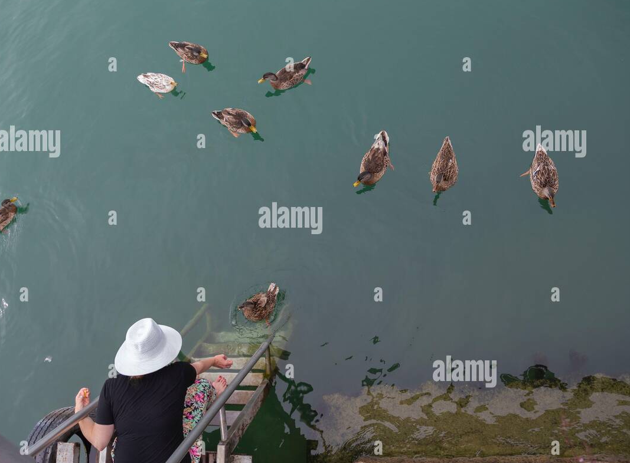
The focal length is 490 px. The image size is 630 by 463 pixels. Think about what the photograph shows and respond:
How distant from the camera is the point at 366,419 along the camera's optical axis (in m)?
6.10

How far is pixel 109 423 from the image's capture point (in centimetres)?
394

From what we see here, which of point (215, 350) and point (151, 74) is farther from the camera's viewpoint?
point (151, 74)

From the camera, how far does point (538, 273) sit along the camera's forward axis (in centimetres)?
688

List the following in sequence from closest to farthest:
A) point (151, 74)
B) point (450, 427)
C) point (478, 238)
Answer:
point (450, 427) < point (478, 238) < point (151, 74)

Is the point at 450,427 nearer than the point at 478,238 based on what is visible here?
Yes

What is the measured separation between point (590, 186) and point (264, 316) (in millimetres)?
5078

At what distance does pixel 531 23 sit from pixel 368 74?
2.89 metres

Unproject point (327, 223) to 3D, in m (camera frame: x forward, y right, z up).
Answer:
(7.37, 0.18, 0.12)

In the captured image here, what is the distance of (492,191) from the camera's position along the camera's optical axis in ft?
24.1

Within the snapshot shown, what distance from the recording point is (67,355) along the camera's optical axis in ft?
22.8

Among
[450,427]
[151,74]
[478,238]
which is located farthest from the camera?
[151,74]

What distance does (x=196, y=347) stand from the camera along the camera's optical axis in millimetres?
6803

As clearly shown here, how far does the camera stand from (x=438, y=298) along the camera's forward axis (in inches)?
268

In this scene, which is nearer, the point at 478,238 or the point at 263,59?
the point at 478,238

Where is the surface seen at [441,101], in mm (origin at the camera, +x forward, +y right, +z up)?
(7967, 2005, 2076)

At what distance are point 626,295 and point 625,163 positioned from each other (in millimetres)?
2024

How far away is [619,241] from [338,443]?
477 cm

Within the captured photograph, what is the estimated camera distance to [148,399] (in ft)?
13.1

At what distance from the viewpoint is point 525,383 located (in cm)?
625

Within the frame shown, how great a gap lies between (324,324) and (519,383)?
2.58 metres

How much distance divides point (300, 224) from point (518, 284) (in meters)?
3.17

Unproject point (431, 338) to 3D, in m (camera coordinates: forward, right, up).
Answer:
(6.59, 1.56, -1.44)
